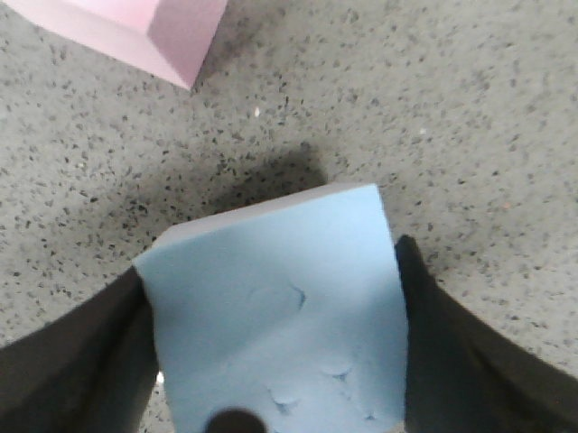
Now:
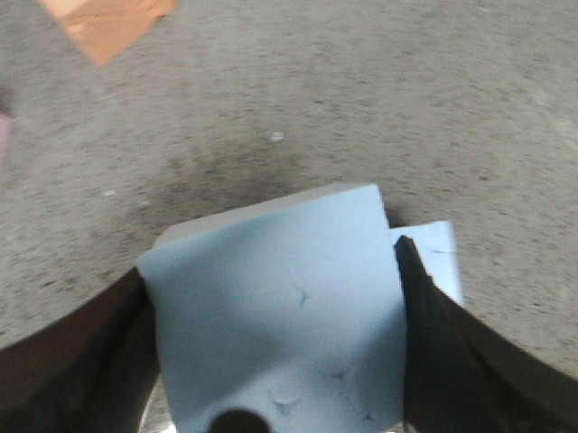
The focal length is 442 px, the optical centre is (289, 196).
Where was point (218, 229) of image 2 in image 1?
moved
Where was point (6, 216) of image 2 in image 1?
[224, 97]
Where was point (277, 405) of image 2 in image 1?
moved
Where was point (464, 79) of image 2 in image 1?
out of view
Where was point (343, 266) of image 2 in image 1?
moved
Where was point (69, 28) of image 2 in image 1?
out of view
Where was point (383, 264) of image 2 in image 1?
moved
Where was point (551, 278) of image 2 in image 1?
out of view
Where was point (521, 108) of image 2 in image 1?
out of view
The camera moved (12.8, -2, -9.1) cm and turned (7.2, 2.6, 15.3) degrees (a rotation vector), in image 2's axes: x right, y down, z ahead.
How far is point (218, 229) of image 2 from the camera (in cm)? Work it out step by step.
In image 1: it moved, so can't triangulate
Estimated depth ≈ 9.7 cm
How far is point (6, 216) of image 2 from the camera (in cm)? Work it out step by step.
In image 1: (224, 97)
Lens distortion: small
Without the rotation = (224, 97) rotated by (-7.2, -2.6, -15.3) degrees = (188, 176)
Shift in x = 188 - 6 = 182 px
Pixels from centre = 188 - 289 = -101 px
Depth = (focal length · move right - pixels from centre · move ahead) / shift = (442 · 12.8 - (-101) · (-9.1)) / 182 = (5657.6 - 919.1) / 182 = 4738.5 / 182 = 26.0 cm
